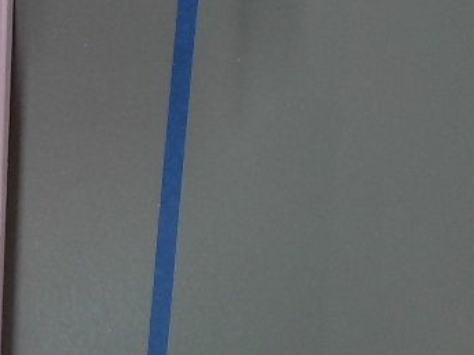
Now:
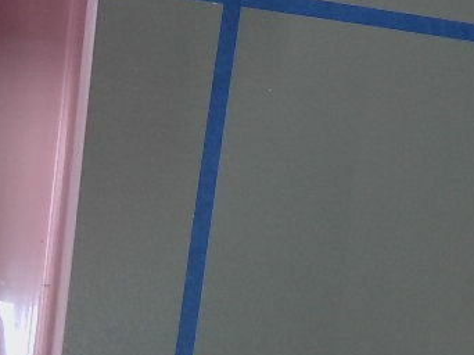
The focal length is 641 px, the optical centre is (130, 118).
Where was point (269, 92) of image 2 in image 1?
[238, 62]
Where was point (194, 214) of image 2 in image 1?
[160, 202]
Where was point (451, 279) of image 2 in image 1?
[448, 257]
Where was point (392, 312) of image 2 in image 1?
[385, 296]
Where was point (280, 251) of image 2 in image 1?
[258, 237]
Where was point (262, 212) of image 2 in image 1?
[236, 196]
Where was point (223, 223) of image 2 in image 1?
[193, 210]
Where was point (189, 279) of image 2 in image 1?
[158, 273]
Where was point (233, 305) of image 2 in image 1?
[208, 298]
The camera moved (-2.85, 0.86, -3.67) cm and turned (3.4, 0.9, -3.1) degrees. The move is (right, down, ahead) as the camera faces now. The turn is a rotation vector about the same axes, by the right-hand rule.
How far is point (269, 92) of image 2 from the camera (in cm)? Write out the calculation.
In image 1: (238, 62)
Lens distortion: small
Corrected for the turn = (238, 62) rotated by (-3.4, -0.9, 3.1) degrees = (229, 106)
Shift in x = 229 - 269 = -40 px
Pixels from centre = 229 - 130 = 99 px
Depth = (focal length * move right - pixels from centre * move ahead) / shift = (641 * (-2.85) - 99 * (-3.67)) / (-40) = (-1826.85 - (-363.33)) / (-40) = -1463.52 / (-40) = 36.6 cm
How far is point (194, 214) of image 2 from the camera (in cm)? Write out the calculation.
In image 1: (160, 202)
Lens distortion: small
Corrected for the turn = (160, 202) rotated by (-3.4, -0.9, 3.1) degrees = (144, 242)
Shift in x = 144 - 194 = -50 px
Pixels from centre = 144 - 130 = 14 px
Depth = (focal length * move right - pixels from centre * move ahead) / shift = (641 * (-2.85) - 14 * (-3.67)) / (-50) = (-1826.85 - (-51.38)) / (-50) = -1775.47 / (-50) = 35.5 cm
